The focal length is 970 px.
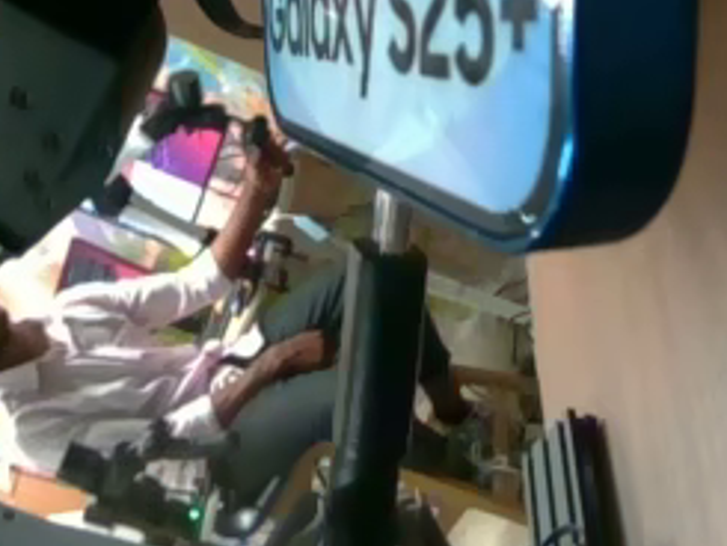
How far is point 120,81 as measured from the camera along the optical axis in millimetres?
256

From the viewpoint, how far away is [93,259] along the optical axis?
2814 millimetres

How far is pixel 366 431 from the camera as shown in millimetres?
88

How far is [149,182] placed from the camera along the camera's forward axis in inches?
101.19

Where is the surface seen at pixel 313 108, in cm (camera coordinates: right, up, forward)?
(-0.5, 1.5, 8.8)

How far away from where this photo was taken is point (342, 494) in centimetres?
8.7

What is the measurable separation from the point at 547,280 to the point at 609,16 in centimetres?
73.2

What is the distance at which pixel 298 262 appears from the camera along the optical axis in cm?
224.1

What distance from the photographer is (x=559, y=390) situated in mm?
685

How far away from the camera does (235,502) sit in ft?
5.902

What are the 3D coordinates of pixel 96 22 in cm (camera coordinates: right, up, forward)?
(-7.0, 6.6, 24.9)

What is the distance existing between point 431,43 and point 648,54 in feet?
0.061

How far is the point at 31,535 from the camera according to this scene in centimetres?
41.6

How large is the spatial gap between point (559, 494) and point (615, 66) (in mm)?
580

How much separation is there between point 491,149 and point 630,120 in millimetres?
10

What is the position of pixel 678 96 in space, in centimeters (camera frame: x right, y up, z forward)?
(1.5, 0.8, 4.4)
